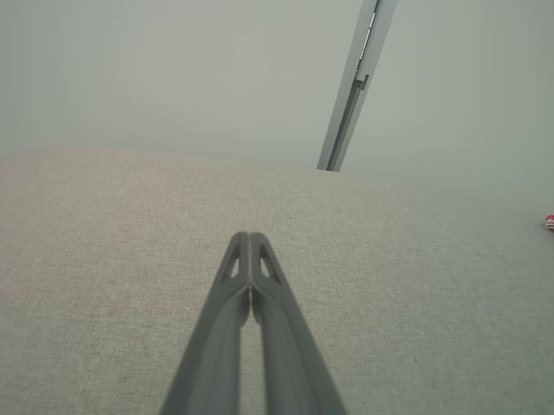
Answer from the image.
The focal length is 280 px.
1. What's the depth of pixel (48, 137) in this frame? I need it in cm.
71.4 centimeters
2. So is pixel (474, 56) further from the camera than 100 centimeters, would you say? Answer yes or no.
no
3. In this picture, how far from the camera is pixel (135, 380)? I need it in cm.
15.9 centimeters
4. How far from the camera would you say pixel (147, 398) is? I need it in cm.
15.3 centimeters
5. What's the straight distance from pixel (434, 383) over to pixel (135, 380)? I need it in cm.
20.0 centimeters
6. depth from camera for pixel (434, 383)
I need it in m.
0.197 meters
